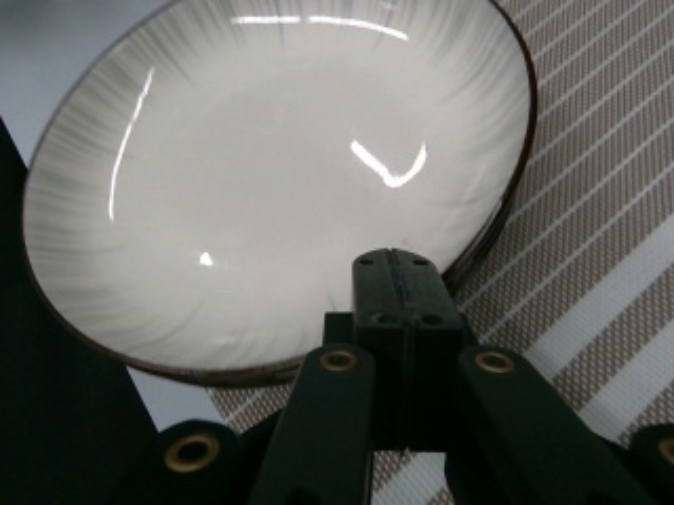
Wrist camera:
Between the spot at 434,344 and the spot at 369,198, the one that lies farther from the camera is the spot at 369,198.
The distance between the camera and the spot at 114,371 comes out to 19.6 cm.
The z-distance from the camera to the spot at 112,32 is 30.1 cm.
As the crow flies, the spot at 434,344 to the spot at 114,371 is 16.9 cm.
